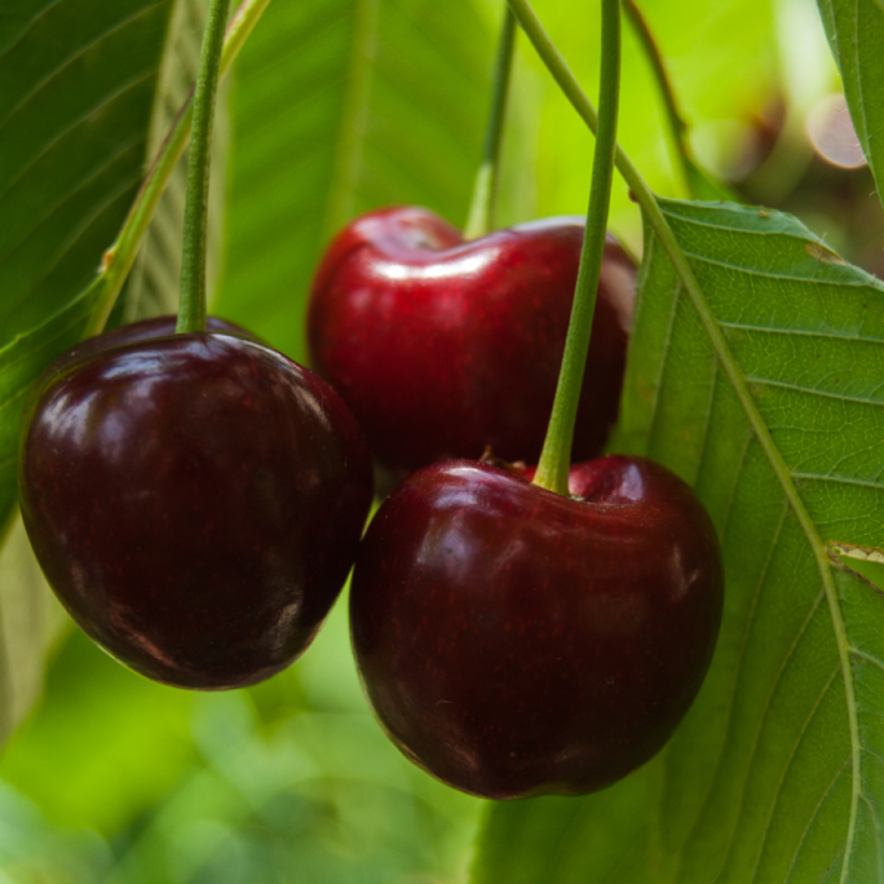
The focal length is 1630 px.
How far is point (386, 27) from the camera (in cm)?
18.1
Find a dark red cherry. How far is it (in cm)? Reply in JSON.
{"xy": [537, 622], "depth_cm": 10.4}
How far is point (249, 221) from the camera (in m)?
0.18
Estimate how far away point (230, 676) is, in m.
0.11
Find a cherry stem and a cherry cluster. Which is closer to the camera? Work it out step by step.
Cherry stem: at (494, 137), depth ≈ 14.5 cm
Cherry cluster: at (445, 562), depth ≈ 10.6 cm
Depths: 10.6 < 14.5
Closer: cherry cluster
